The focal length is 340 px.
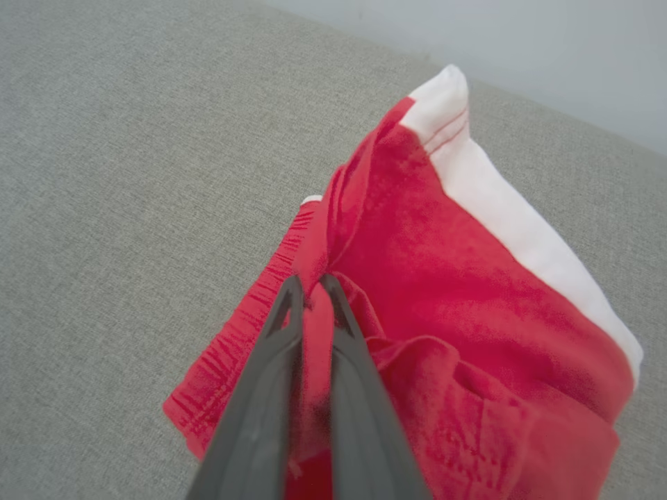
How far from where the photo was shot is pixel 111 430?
0.144 m

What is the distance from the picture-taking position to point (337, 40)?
0.923ft

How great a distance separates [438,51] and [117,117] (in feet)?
1.197

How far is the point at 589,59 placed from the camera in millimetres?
354

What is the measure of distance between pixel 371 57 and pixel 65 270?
0.255m

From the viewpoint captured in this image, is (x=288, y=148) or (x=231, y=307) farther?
(x=288, y=148)

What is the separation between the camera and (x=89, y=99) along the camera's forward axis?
0.747 ft

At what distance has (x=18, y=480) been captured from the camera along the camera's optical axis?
0.136 metres

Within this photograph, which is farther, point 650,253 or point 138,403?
point 650,253

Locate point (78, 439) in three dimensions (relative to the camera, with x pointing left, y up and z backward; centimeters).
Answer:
(11.7, -8.7, -14.2)

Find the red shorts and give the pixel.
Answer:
[467,292]

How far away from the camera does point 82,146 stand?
8.21 inches

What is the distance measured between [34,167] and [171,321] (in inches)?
5.51

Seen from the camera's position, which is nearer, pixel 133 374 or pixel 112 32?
pixel 133 374

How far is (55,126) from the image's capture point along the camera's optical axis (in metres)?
0.216

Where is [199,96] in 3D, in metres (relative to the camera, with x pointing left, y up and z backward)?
(0.090, 0.103, -0.233)

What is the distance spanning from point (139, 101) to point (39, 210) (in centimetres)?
9.5

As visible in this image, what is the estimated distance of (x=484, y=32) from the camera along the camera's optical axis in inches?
15.07
